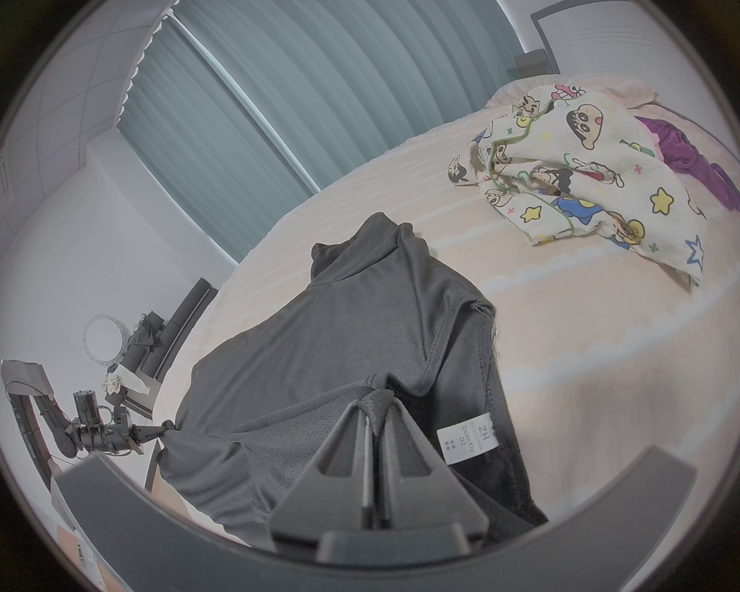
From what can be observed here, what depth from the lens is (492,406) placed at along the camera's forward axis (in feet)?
0.312

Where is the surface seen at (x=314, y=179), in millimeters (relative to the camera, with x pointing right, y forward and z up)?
(-439, 1418, 924)

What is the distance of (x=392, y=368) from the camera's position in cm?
14.7

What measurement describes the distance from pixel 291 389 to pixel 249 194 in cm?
199.0

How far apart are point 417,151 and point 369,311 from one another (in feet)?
2.192

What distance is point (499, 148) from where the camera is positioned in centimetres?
17.3

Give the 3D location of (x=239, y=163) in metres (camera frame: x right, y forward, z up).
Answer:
(-1.110, 1.318, 1.131)

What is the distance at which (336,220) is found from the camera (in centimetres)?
49.5

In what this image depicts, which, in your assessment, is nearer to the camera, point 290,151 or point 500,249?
point 500,249

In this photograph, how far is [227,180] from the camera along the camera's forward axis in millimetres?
1432

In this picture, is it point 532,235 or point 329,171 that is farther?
point 329,171

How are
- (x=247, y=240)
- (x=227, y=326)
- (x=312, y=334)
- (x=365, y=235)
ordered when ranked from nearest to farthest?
(x=312, y=334)
(x=365, y=235)
(x=227, y=326)
(x=247, y=240)

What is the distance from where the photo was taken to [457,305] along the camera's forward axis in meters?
0.138

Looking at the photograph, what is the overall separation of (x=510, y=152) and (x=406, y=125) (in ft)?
4.303

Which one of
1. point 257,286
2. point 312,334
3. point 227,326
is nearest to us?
point 312,334

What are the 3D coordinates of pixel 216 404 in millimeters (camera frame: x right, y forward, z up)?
(-242, 243, -170)

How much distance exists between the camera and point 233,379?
9.99 inches

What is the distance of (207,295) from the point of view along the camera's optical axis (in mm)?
1872

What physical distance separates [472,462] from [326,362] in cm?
14.7

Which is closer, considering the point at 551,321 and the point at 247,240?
the point at 551,321

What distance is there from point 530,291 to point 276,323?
31.0 cm

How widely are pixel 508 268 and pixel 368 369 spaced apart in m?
0.145

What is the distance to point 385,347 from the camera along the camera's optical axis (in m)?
0.163
